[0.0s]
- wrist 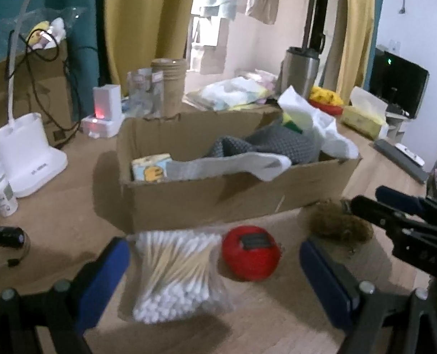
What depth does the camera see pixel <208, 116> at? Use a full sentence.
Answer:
Pixel <208, 116> lies at roughly 26.5 cm from the camera.
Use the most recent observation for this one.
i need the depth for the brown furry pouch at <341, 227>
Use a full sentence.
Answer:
Seen from the camera, the brown furry pouch at <341, 227> lies at a depth of 19.9 cm.
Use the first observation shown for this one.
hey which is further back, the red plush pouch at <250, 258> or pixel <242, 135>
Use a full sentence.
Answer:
Checking the red plush pouch at <250, 258> against pixel <242, 135>, the farther from the camera turns out to be pixel <242, 135>.
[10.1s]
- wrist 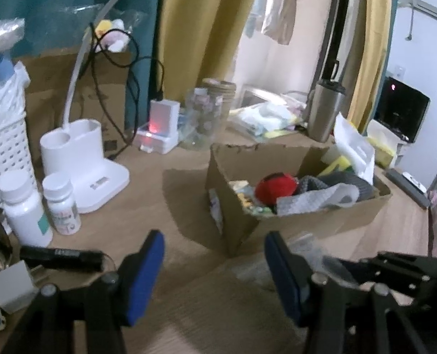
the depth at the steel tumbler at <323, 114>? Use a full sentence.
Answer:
The camera is separated from the steel tumbler at <323, 114> by 51.7 cm.
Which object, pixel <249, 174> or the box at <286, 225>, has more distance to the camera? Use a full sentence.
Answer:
When pixel <249, 174> and the box at <286, 225> are compared by camera distance, the farther is pixel <249, 174>.
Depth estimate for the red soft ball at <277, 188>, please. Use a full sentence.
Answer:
In camera coordinates, the red soft ball at <277, 188> has a depth of 23.0 cm.
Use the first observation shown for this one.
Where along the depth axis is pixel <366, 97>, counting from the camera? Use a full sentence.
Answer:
Pixel <366, 97> lies at roughly 44.2 cm from the camera.
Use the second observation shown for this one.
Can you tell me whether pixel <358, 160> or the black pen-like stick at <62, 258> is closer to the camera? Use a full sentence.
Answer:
Between pixel <358, 160> and the black pen-like stick at <62, 258>, the one that comes first in depth is the black pen-like stick at <62, 258>.
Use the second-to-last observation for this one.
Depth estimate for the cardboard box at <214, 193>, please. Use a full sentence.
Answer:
The estimated depth of the cardboard box at <214, 193> from the camera is 17.2 cm.
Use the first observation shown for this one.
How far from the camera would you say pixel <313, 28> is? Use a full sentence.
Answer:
By my estimate, pixel <313, 28> is 87.6 cm from the camera.
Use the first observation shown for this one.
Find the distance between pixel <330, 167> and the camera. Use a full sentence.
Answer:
Pixel <330, 167> is at a depth of 20.2 cm.
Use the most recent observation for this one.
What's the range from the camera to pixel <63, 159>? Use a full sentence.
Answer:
The distance between the lens and pixel <63, 159> is 20.5 cm.
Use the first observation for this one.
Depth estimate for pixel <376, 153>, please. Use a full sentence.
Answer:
The camera sees pixel <376, 153> at a depth of 40.1 cm.
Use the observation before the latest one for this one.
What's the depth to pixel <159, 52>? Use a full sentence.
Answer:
The image puts pixel <159, 52> at a depth of 43.1 cm.
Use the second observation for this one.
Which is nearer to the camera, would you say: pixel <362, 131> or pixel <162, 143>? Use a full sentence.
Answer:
Between pixel <362, 131> and pixel <162, 143>, the one closer to the camera is pixel <162, 143>.
